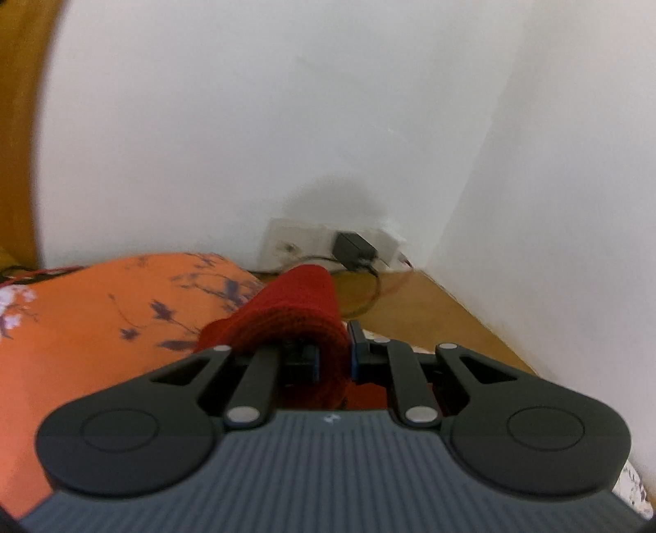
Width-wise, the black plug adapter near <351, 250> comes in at 5.5 centimetres.
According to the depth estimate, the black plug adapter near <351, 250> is 46.6 centimetres from the camera.
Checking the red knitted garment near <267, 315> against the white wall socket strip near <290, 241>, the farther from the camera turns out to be the white wall socket strip.
